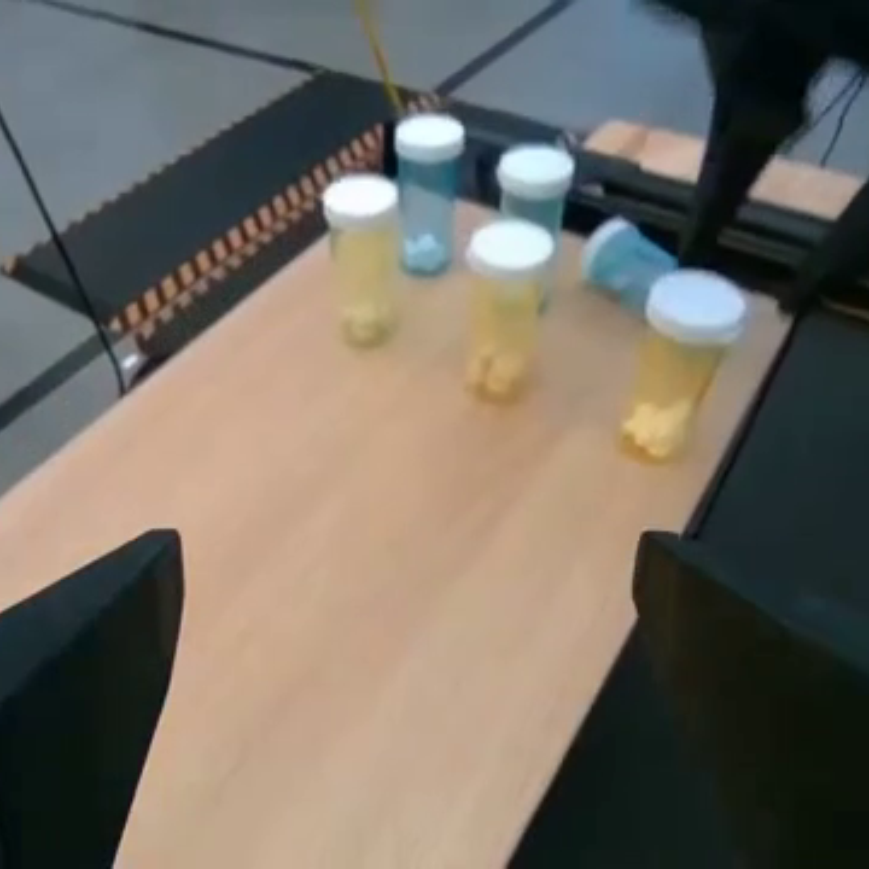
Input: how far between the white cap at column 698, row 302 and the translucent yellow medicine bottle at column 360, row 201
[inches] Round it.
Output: About 5 in
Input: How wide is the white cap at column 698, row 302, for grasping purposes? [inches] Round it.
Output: About 1 in
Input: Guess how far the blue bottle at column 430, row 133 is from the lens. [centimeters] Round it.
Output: About 31 cm
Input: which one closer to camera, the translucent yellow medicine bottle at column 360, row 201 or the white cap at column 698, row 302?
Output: The white cap
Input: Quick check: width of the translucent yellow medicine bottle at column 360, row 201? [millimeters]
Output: About 23 mm
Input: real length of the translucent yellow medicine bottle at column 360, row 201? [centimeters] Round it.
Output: About 7 cm
